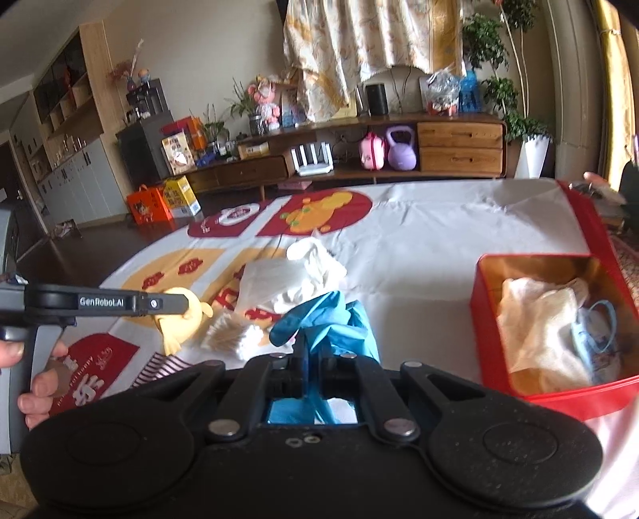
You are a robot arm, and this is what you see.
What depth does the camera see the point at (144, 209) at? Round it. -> It's about 219 centimeters away.
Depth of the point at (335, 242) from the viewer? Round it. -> Somewhere near 48 centimeters.
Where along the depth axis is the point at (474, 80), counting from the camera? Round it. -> Estimated at 128 centimeters.
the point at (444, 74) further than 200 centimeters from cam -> no
